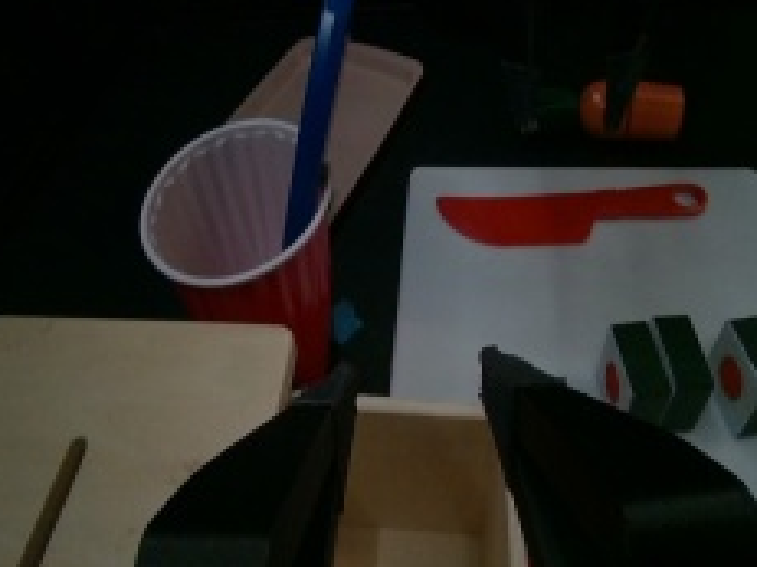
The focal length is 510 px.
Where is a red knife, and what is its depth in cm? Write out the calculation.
Location: (552, 217)
Opposite edges: (451, 224), (703, 209)
Span in pixels = sqrt((703 - 451)^2 + (224 - 209)^2) = 252 px
Actual span: about 17.6 cm
Depth = focal length * actual span / span in pixels = 510 * 17.6 / 252 = 35.6 cm
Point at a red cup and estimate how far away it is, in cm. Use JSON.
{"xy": [214, 217], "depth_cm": 28.7}
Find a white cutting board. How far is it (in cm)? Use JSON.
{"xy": [555, 306], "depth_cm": 32.3}
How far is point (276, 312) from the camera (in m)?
0.23
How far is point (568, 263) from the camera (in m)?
0.34
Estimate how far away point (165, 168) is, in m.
0.26
